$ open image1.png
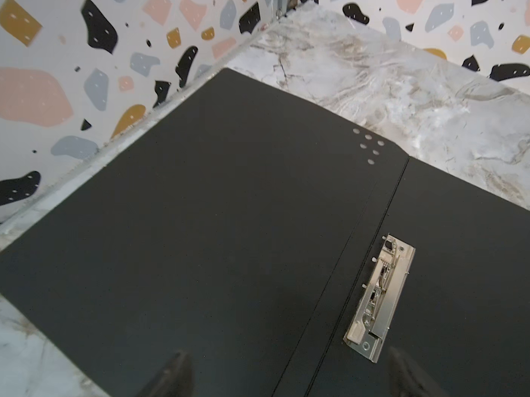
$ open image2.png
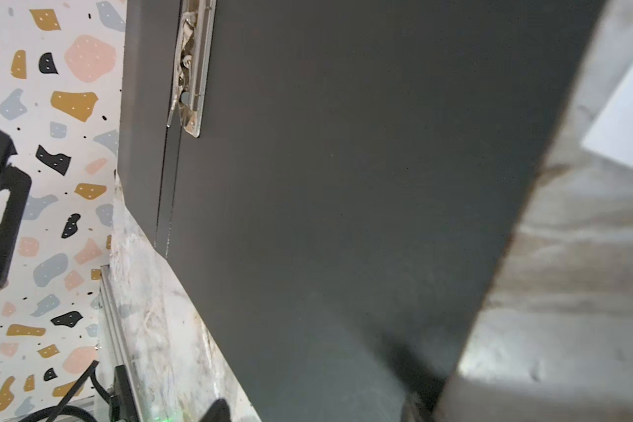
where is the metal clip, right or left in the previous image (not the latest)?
Right.
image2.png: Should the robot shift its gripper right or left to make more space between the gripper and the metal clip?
Right.
